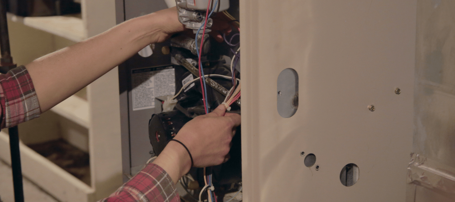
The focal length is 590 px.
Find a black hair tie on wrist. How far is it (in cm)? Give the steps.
Position in the image: (187, 150)
Edges: (173, 139), (194, 165)
Apparent size = √((194 − 173)² + (165 − 139)²) = 33 px
Real size ≈ 6.1 cm
Depth = focal length × real size / apparent size = 590 × 6.1 / 33 = 109.1 cm
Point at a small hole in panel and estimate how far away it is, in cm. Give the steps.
Position in the image: (287, 93)
Edges: (286, 117), (288, 68)
Apparent size = √((288 − 286)² + (117 − 68)²) = 49 px
Real size ≈ 8.4 cm
Depth = focal length × real size / apparent size = 590 × 8.4 / 49 = 101.1 cm
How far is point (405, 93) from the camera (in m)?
1.108
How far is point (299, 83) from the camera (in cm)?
99.9
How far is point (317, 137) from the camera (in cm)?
102.6
